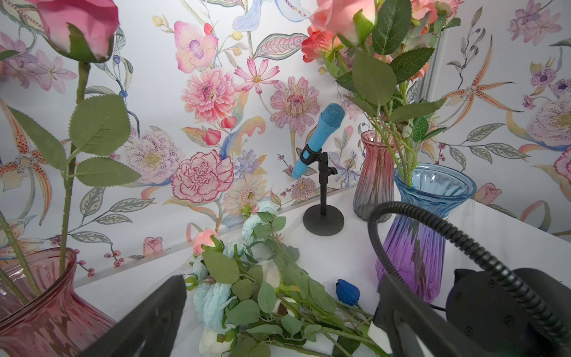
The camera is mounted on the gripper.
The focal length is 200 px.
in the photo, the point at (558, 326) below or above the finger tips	below
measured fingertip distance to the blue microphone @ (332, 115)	36.8 cm
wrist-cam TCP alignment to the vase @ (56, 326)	24.4 cm to the left, then 14.7 cm down
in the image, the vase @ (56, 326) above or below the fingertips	below
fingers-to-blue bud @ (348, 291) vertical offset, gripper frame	24.4 cm down
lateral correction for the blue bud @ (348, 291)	right
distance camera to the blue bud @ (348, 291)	35.2 cm
